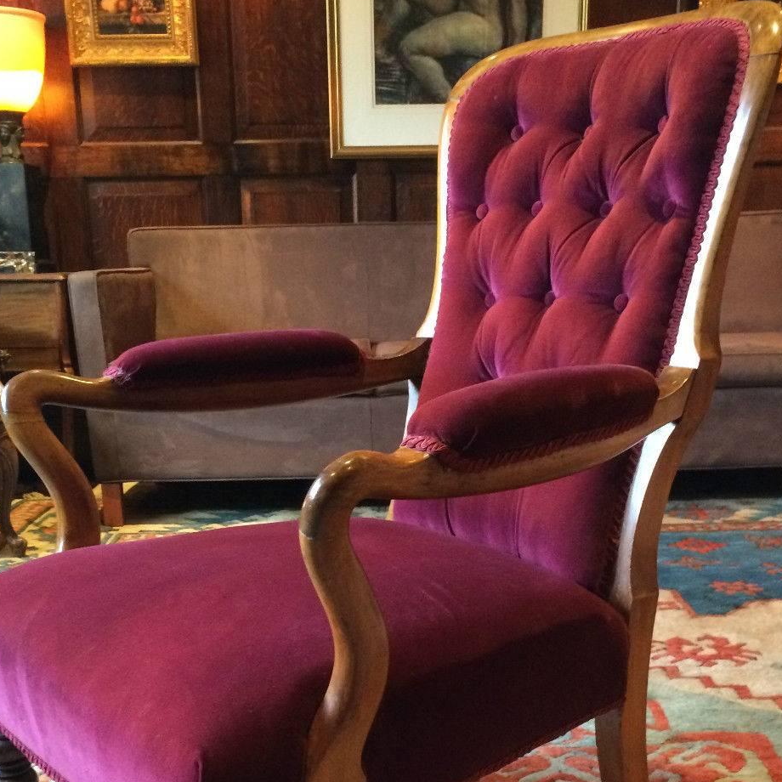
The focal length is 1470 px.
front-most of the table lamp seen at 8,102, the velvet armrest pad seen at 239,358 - The velvet armrest pad
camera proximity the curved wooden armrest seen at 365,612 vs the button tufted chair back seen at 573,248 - The curved wooden armrest
